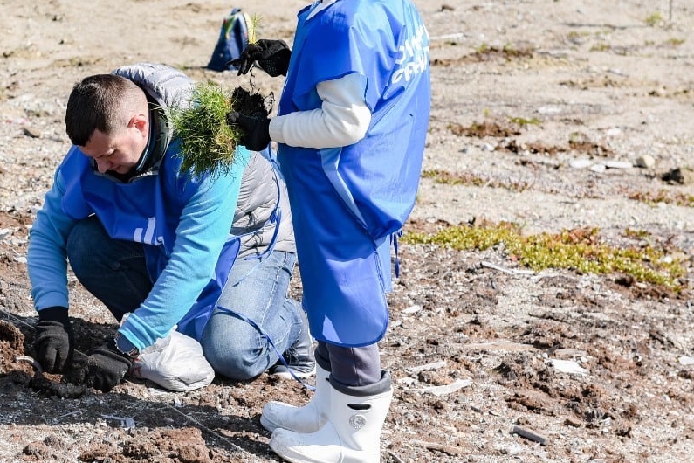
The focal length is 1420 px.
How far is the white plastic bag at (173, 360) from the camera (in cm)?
457.4
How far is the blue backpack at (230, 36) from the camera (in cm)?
472.9
